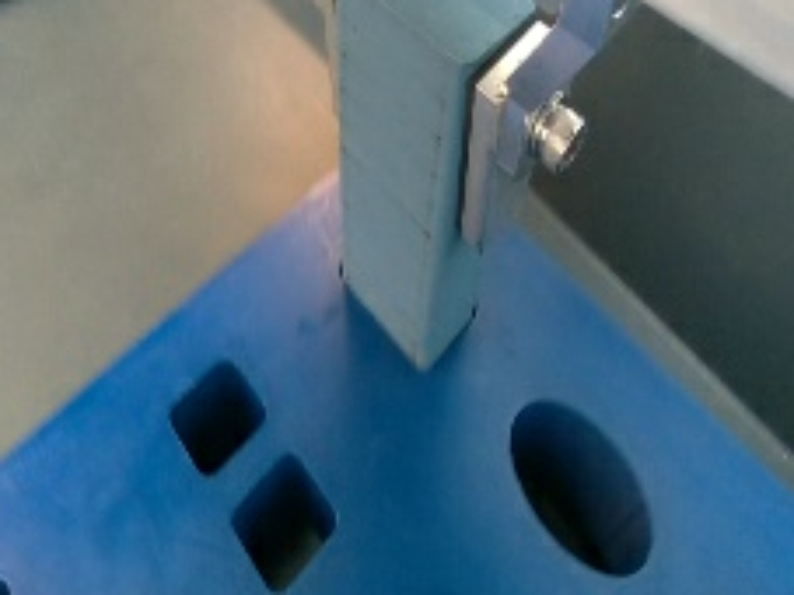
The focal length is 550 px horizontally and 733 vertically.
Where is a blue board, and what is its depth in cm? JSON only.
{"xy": [690, 589], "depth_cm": 14.6}
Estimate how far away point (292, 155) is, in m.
0.281
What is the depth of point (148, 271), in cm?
24.5
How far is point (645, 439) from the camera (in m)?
0.166
